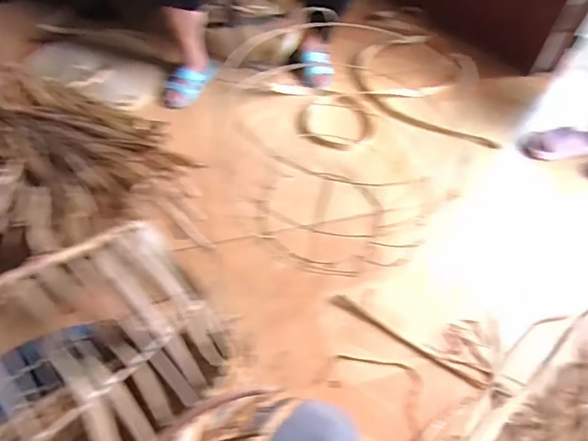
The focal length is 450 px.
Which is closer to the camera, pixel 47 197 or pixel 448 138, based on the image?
pixel 47 197

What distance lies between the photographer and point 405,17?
1.668 meters

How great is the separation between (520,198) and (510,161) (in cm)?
12.2

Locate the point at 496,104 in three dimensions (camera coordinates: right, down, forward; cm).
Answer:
(69.8, -39.9, 156.0)

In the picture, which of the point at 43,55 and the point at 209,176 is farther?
the point at 43,55

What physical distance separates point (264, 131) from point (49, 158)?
22.58 inches

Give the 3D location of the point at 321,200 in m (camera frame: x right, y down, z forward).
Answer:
(0.074, -0.054, 1.232)

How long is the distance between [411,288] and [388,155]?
1.306ft

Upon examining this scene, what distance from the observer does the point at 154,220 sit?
0.924 metres

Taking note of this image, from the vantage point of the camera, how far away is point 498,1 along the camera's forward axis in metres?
1.536

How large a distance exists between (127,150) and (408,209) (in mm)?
677

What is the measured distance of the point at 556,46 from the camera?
153.7 centimetres

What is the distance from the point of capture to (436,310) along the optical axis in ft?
3.293

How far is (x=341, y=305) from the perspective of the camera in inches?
39.46

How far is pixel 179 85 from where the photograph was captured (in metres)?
1.411

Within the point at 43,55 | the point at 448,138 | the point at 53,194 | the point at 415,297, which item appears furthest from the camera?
the point at 43,55

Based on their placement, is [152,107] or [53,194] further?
[152,107]

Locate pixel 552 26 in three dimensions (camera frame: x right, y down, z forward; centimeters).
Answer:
(86.1, -64.7, 151.1)

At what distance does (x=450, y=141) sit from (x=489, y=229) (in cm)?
31.0

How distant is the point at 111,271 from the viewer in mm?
427

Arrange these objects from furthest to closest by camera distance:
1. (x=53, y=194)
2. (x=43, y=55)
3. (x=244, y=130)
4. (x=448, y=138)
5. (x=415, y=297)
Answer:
1. (x=43, y=55)
2. (x=244, y=130)
3. (x=448, y=138)
4. (x=415, y=297)
5. (x=53, y=194)

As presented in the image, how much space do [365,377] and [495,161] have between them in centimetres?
86.4

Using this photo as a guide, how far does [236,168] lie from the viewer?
1.228 meters
